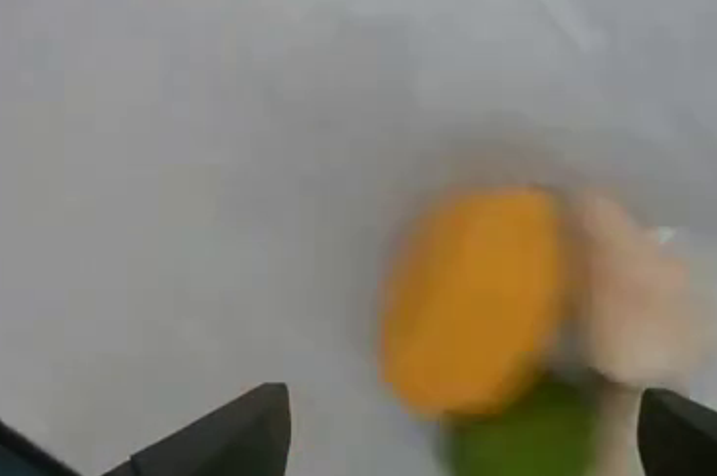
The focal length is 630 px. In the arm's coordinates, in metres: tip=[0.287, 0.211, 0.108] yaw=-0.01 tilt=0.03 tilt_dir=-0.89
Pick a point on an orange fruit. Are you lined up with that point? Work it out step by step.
Orange fruit: at (471, 301)
Where the gripper would land: (447, 280)
Gap right in the image ≈ 0.007 m
Gap up in the image ≈ -0.006 m
Image right, in the arm's axes = (cos(yaw), sin(yaw)) = (cos(-0.01), sin(-0.01)) = (1.000, -0.010)
Image up, in the arm's axes = (-sin(yaw), cos(yaw)) = (0.010, 1.000)
Move = gap right × image right + gap up × image up = 0.007 × (1.000, -0.010) + (-0.006) × (0.010, 1.000) = (0.007, -0.006) m
New position = tip + move = (0.287, 0.211) + (0.007, -0.006) = (0.294, 0.205) m
Distance to move = √(0.007² + (-0.006)²) = 0.009 m
Lined up (within 0.02 m)? 0.009 < 0.02, so yes
